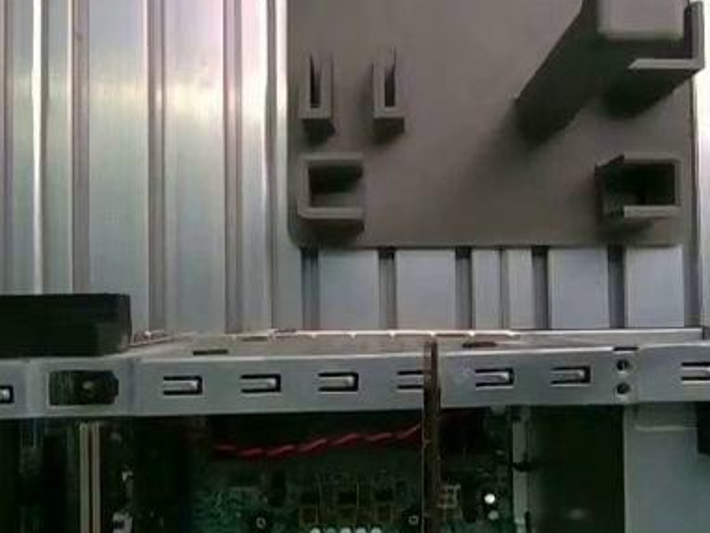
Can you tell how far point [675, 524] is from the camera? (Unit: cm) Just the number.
21.6
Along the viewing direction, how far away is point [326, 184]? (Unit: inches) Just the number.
14.3
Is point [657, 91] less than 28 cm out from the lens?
no
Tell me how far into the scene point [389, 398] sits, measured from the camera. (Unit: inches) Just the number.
8.1
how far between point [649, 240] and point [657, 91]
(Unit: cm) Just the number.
7.5
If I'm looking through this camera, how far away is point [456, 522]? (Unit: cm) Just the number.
35.6
